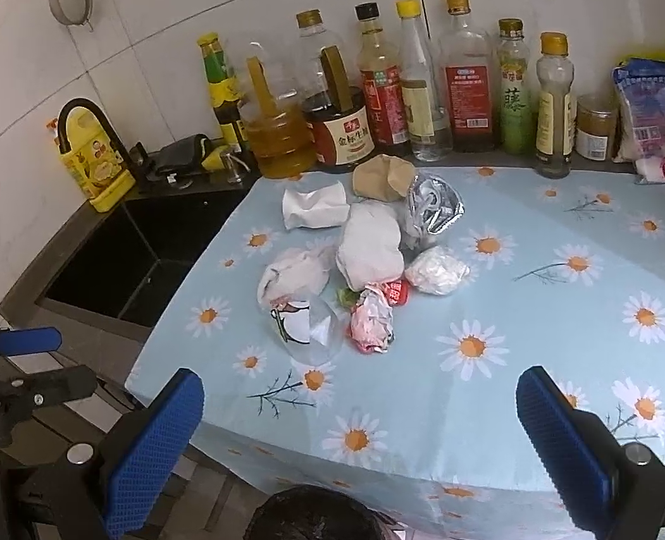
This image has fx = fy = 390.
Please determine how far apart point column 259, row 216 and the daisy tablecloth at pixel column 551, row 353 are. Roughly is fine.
44 centimetres
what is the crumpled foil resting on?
the blue flowery tablecloth
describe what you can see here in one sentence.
a pile of crumpled paper, foil and other rubbish sits on a light blue flowery tablecloth, with a row of bottles along the wall behind, a dark sink to the left and gripper jaws at the sides.
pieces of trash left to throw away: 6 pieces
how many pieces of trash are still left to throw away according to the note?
there are 6 pieces left to throw away.
